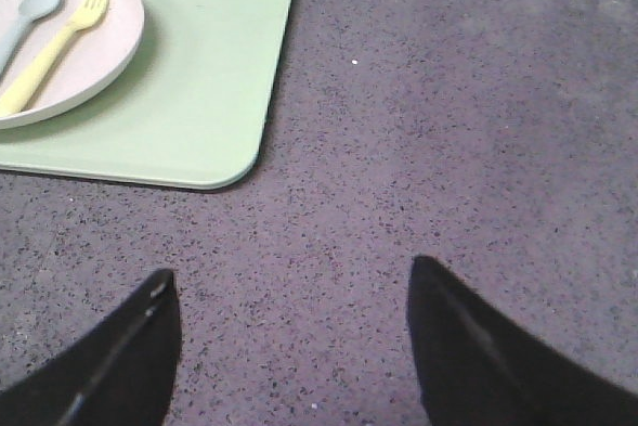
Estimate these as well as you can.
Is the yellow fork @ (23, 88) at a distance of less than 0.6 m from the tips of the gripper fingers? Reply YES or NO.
YES
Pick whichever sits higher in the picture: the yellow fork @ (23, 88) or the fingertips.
the yellow fork @ (23, 88)
